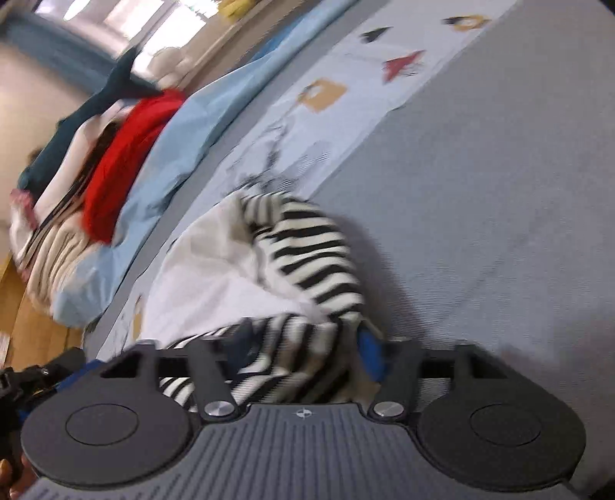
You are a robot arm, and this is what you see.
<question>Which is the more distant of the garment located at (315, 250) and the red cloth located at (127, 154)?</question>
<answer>the red cloth</answer>
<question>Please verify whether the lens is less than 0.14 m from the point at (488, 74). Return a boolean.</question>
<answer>false</answer>
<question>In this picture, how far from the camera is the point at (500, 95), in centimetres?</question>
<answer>19.1 cm</answer>
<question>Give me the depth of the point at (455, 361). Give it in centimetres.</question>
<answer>7.3 cm</answer>
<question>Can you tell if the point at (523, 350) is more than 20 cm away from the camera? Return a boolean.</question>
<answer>false</answer>
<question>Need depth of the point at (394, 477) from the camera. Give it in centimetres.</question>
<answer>3.7 cm</answer>
